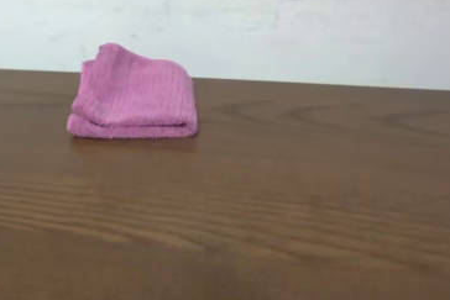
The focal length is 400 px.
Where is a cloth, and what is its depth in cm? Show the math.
Position in the image: (135, 99)
Endpoints: (79, 90), (192, 90)
Span in pixels = 192 - 79 = 113 px
True span ~ 13.5 cm
Depth = focal length * true span / span in pixels = 400 * 13.5 / 113 = 47.8 cm
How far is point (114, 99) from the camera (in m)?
0.489
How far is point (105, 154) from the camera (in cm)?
44.8
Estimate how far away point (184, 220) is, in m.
0.357
